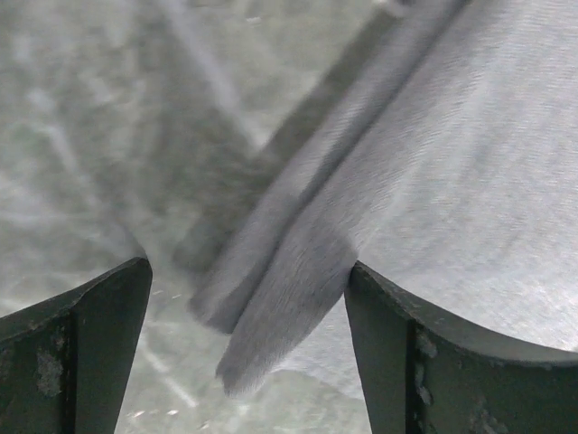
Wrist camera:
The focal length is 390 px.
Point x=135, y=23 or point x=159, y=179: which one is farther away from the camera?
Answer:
That's point x=159, y=179.
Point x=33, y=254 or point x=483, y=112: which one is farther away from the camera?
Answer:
That's point x=483, y=112.
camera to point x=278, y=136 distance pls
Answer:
The depth is 14.5 centimetres.
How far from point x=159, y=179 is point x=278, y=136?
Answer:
Close to 4.6 centimetres.
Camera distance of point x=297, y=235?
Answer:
Roughly 14.8 centimetres from the viewpoint.
